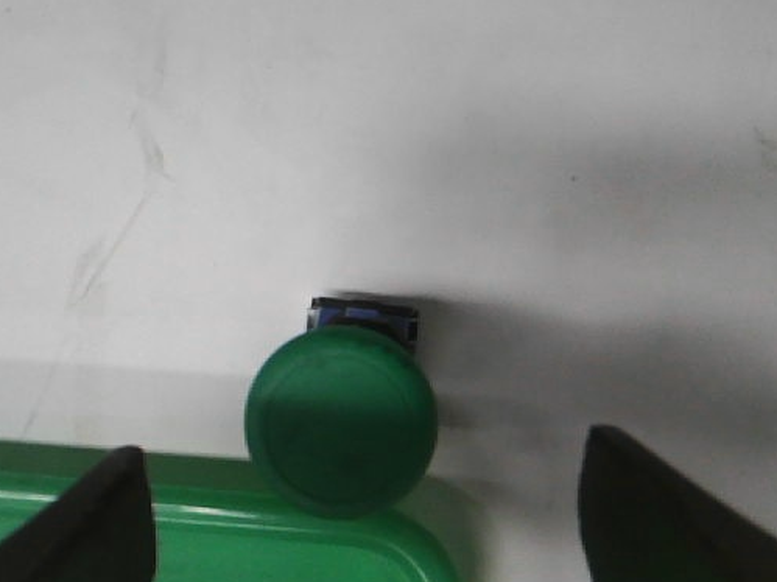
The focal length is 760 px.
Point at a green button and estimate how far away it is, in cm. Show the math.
Location: (340, 408)
Edges: (274, 354), (409, 488)
Apparent size = √((409 - 274)² + (488 - 354)²) = 190 px
Physical size ≈ 3.7 cm
Depth = focal length · physical size / apparent size = 760 · 3.7 / 190 = 14.8 cm
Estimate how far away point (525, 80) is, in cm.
22.0
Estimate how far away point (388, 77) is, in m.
0.222
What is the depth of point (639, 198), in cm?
22.0
